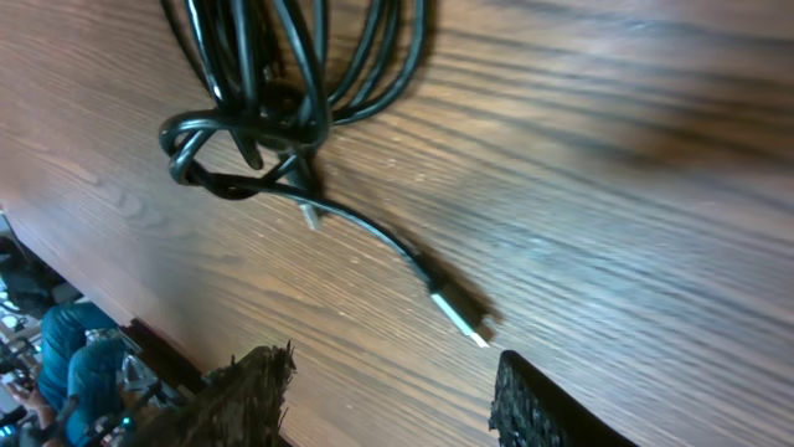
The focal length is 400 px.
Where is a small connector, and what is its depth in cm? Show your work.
Pixel: (464, 311)
Opposite edges: (440, 287), (485, 332)
Size in pixels = sqrt((485 - 440)**2 + (332 - 287)**2) = 64 px
True size ~ 2.6 cm
Depth = focal length * true size / size in pixels = 400 * 2.6 / 64 = 16.2 cm
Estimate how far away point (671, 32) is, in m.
0.09
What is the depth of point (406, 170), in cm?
15.0
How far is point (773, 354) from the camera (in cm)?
10.8
